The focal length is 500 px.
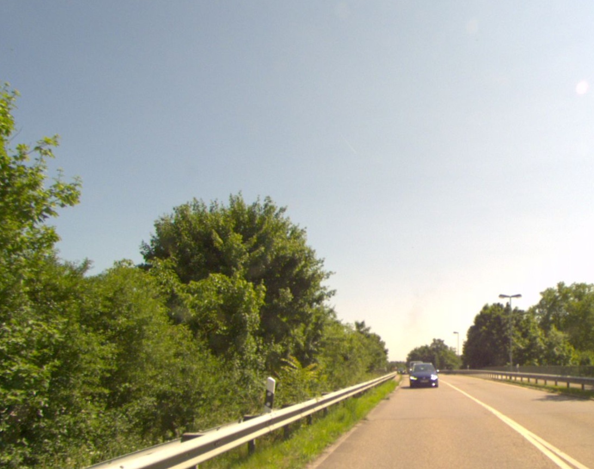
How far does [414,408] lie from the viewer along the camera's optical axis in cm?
1616

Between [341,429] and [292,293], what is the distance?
245 inches

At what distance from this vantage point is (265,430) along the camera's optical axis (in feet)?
23.9

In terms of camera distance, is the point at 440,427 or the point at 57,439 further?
the point at 440,427

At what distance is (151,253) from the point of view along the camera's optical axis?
1684cm

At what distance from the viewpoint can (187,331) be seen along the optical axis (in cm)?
1462

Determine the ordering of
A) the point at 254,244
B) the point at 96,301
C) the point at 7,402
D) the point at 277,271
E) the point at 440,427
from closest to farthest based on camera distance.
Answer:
the point at 7,402, the point at 96,301, the point at 440,427, the point at 254,244, the point at 277,271

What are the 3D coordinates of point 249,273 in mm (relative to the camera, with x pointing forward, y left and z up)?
(15879, 1305, -1200)

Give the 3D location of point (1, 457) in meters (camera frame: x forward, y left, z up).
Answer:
(5.72, 3.00, -2.36)

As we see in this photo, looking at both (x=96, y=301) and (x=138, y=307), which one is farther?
(x=138, y=307)

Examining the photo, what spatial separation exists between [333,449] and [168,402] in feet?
9.99

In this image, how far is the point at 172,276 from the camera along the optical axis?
42.6ft

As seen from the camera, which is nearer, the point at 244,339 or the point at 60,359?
the point at 60,359

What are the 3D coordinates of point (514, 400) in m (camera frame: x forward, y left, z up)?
(18.54, -8.94, -6.62)

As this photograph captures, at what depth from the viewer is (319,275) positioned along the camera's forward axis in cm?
1592

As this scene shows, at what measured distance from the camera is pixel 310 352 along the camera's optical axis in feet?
62.3

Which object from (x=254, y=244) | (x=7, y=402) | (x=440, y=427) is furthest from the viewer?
(x=254, y=244)

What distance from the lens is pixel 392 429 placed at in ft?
36.9

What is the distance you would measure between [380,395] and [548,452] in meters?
14.1

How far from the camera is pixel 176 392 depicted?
9.28 m

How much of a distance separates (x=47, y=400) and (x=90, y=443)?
2.20 ft

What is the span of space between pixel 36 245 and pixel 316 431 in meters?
6.99

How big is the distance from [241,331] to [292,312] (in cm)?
430
